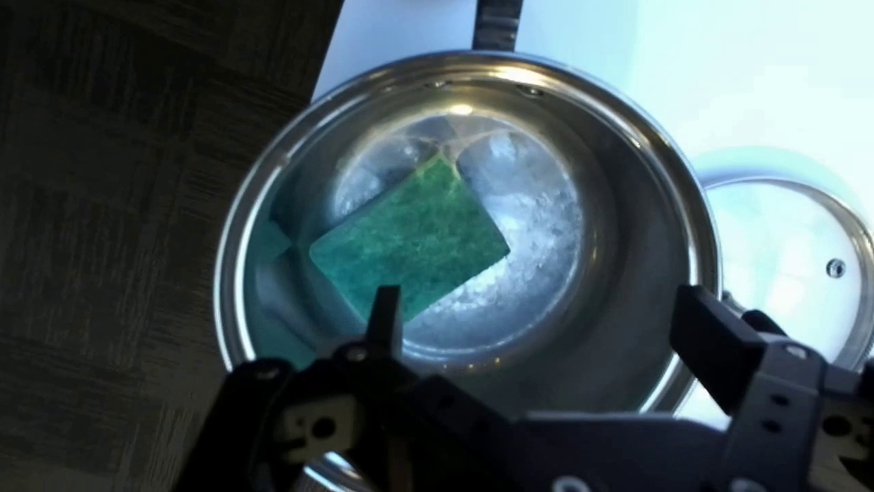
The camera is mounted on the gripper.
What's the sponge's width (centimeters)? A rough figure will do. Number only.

8

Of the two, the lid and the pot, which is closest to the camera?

pot

